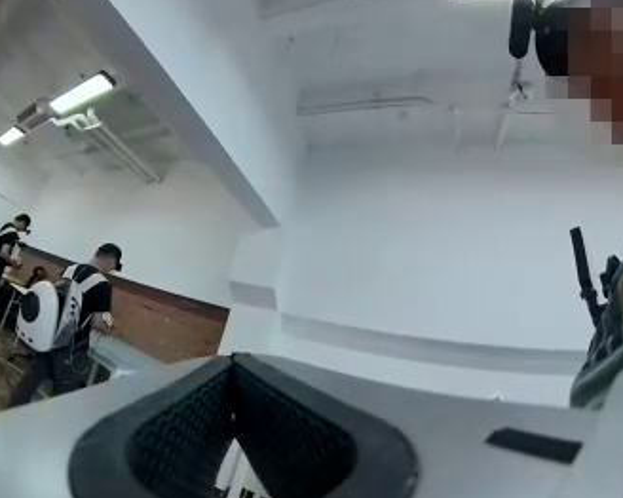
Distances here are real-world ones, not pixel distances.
distance from the spot at pixel column 449, row 379 to the spot at pixel column 99, row 25 is roughly 276 cm
Seen from the camera, the spot at pixel column 380, row 217 lies at a depth of 235 cm.
The distance between the camera and the spot at pixel column 99, row 25 comes out to 73 cm.
The z-distance from the camera to the spot at pixel column 215, row 232 is 277 cm.
The estimated depth of the spot at pixel column 283, row 130 from the camera is 223 cm.
Seen from the camera, the spot at pixel column 377, row 109 lies at a depth of 229 cm.
Of the two, the spot at pixel column 316, row 179 and the spot at pixel column 449, row 379, the farther is the spot at pixel column 316, row 179.
